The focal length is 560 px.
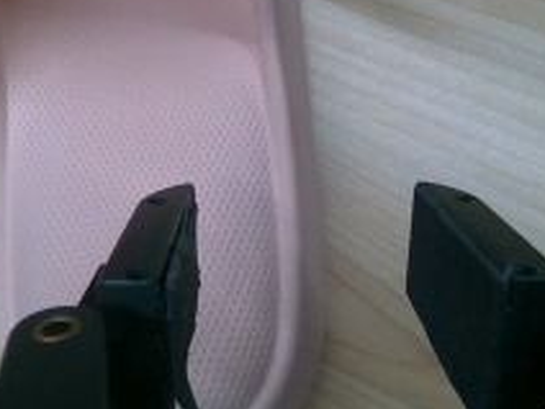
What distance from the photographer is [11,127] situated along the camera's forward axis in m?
0.147

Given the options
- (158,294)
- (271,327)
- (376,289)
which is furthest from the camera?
(376,289)

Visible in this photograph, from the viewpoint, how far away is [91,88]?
0.150m

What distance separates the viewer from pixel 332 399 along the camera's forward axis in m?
0.157

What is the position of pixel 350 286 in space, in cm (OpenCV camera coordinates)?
(2.2, 2.4, 16.3)

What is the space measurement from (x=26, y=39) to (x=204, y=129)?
5.8 centimetres

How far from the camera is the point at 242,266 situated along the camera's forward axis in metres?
0.136

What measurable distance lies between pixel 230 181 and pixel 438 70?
0.262 feet

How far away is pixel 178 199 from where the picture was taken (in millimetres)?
94

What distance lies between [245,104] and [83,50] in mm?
50

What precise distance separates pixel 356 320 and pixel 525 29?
106 millimetres

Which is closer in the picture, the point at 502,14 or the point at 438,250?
the point at 438,250

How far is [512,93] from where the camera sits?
17.2 cm

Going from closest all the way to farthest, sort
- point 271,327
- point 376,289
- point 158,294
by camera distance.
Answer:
1. point 158,294
2. point 271,327
3. point 376,289

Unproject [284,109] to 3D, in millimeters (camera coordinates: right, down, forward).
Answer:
(3, -25, 144)

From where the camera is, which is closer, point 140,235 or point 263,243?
point 140,235

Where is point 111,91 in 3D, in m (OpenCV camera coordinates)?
(-0.044, -0.031, 0.150)

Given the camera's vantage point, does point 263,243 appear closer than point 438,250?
No

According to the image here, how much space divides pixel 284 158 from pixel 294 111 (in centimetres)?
1.4

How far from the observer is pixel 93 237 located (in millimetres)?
138

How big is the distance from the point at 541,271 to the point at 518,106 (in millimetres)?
114

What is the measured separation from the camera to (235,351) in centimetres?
13.2

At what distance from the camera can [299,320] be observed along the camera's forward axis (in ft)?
0.451
